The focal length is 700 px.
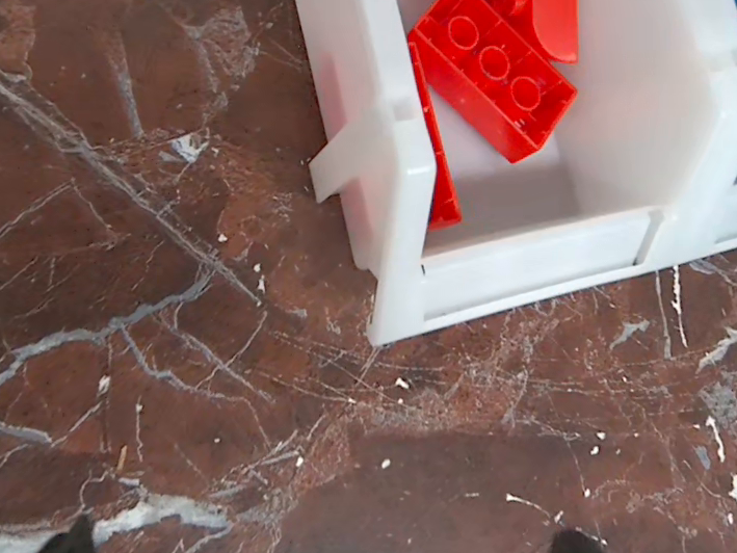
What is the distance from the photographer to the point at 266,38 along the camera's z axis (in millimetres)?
259

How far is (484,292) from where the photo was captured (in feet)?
0.77

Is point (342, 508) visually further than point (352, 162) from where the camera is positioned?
Yes

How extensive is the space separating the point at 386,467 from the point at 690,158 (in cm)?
14.1

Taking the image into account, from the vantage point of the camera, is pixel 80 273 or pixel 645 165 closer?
pixel 80 273

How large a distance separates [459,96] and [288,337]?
4.20 inches

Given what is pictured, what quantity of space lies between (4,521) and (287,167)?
0.451ft

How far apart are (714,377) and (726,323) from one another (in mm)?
23

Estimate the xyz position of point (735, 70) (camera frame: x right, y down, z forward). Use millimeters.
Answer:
(117, -63, 228)

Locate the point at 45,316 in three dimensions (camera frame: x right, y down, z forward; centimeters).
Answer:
(-10.4, 1.1, 22.1)

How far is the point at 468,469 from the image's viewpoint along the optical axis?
0.871 feet

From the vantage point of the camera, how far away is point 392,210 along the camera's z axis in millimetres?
194

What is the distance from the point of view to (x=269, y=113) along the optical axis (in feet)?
0.84

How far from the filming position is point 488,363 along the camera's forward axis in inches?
10.77

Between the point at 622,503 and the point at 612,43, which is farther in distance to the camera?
the point at 622,503

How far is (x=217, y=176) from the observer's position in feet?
0.81

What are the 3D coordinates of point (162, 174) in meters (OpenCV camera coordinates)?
(-0.072, -0.034, 0.239)

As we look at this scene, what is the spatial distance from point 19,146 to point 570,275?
0.19 metres

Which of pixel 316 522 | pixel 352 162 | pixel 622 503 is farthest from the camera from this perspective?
pixel 622 503

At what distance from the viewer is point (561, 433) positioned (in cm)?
28.0

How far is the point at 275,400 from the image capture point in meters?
0.24

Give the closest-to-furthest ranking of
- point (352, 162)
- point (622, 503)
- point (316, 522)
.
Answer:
point (352, 162) → point (316, 522) → point (622, 503)

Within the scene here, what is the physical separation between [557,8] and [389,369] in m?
0.14
